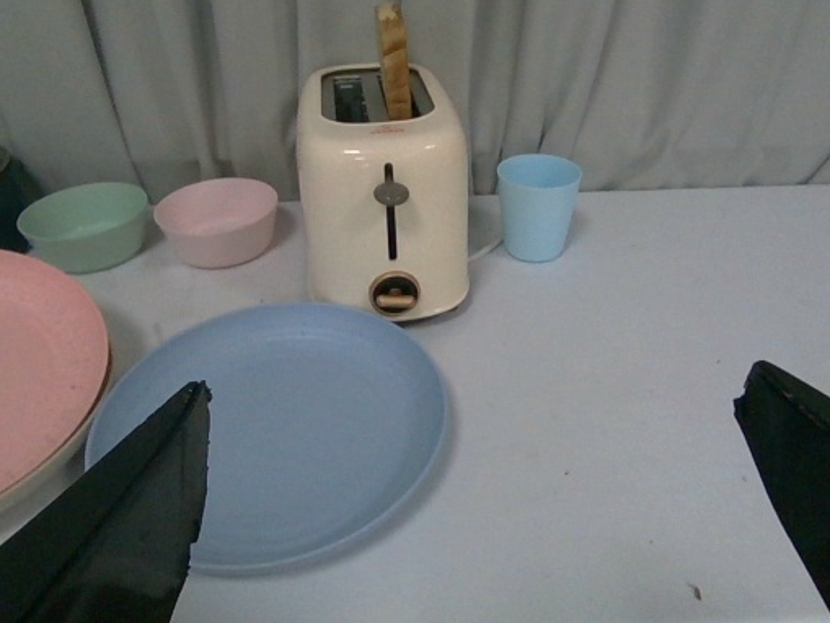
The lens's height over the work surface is 338 mm.
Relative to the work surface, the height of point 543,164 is 69 mm.
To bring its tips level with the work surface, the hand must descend 267 mm.
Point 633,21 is 196 mm above the work surface.
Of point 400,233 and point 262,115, point 400,233 is lower.
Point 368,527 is 20 mm above the work surface.
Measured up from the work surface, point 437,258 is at 66 mm.
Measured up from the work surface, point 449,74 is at 152 mm.
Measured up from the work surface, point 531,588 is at 0 mm.
